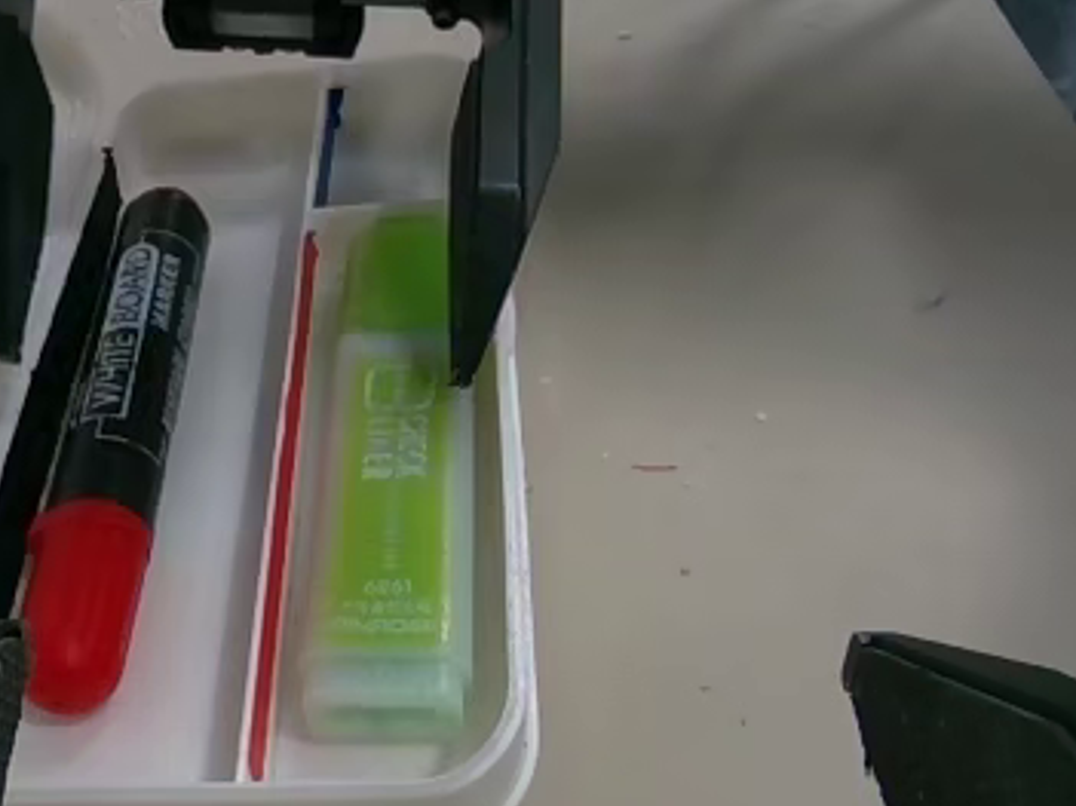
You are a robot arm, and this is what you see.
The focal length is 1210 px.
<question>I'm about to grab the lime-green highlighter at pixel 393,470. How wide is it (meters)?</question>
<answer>0.021 meters</answer>
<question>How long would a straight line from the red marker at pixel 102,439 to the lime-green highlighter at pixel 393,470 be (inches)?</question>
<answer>1.9 inches</answer>
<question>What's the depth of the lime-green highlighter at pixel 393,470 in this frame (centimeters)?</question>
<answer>18.8 centimeters</answer>
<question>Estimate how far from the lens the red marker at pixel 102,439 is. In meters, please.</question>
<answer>0.199 meters</answer>
